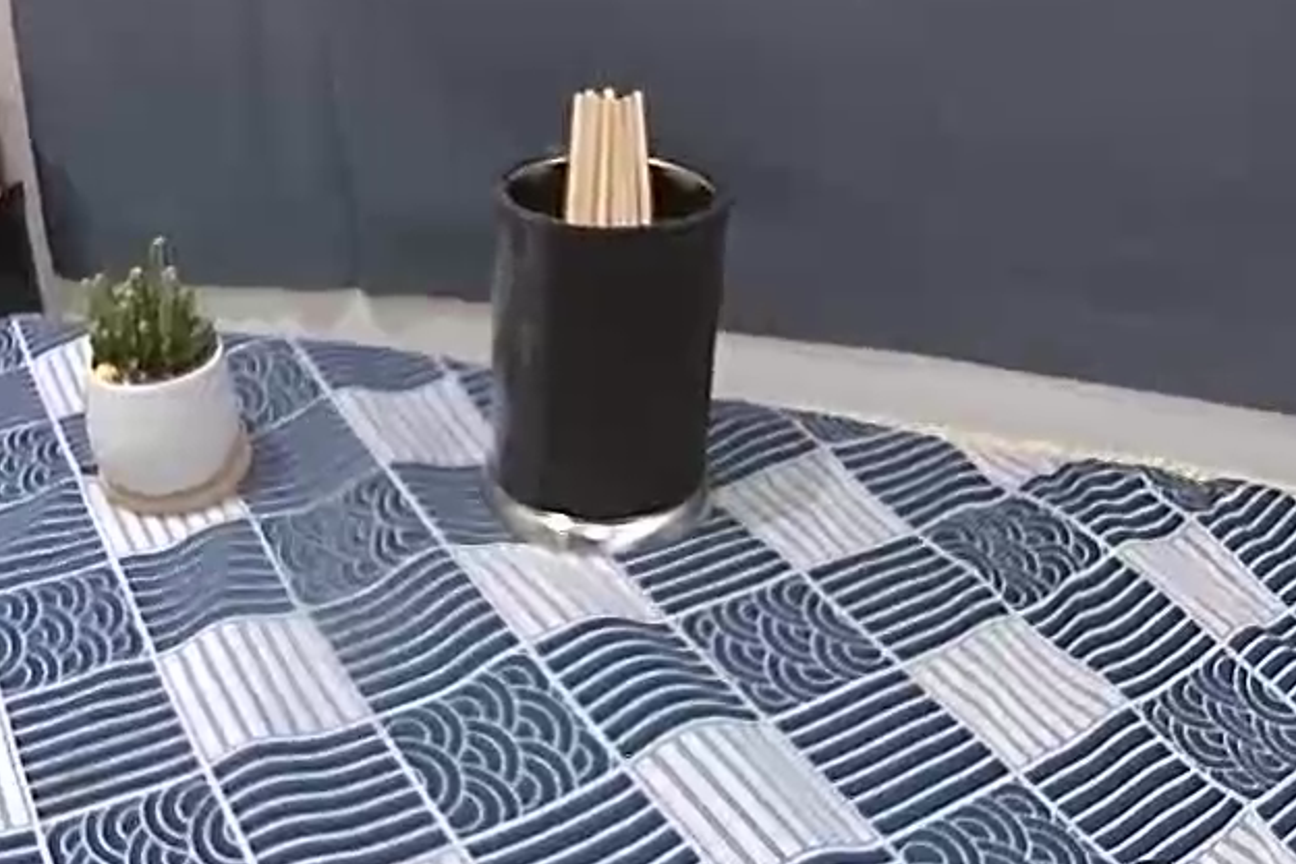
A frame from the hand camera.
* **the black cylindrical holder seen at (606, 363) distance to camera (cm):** 56
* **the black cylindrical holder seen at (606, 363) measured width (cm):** 10
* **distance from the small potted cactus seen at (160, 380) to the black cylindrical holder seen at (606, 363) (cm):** 22
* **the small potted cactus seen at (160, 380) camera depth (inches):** 24
